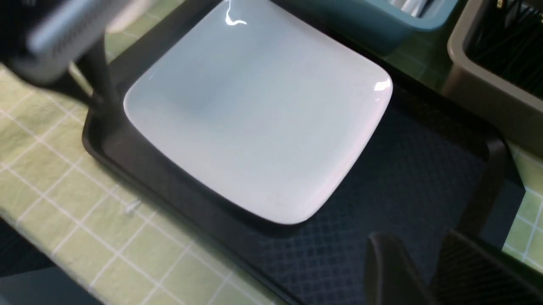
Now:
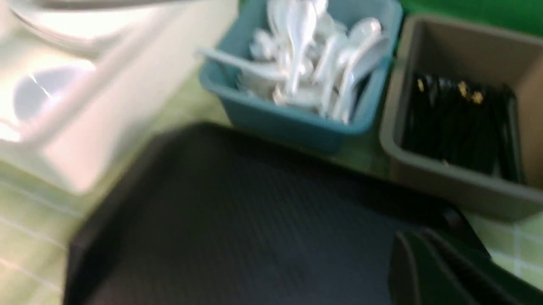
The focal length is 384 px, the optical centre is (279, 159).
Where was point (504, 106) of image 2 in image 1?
out of view
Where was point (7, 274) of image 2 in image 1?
[30, 96]
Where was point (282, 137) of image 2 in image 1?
[337, 21]
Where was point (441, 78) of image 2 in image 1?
[524, 3]
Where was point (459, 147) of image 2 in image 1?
[522, 78]
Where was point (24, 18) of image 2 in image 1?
out of view
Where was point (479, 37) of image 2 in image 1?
out of view
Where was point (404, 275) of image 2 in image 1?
on the gripper
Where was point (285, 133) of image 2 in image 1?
[342, 17]
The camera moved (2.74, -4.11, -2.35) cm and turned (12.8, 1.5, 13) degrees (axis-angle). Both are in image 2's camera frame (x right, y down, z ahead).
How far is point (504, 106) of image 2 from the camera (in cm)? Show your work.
Same point in image 1: out of view, so can't triangulate
Depth ≈ 61.1 cm
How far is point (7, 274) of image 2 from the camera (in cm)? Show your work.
Same point in image 1: (30, 96)
Lens distortion: small
Without the rotation = (30, 96) rotated by (-12.8, -1.5, -13) degrees = (16, 241)
Shift in y = 241 - 274 = -33 px
Pixels from centre = 241 - 159 = 82 px
Depth = (focal length · move down - pixels from centre · move ahead) / shift = (384 · (-4.11) - 82 · (-2.35)) / (-33) = (-1578.24 - (-192.7)) / (-33) = -1385.54 / (-33) = 42.0 cm
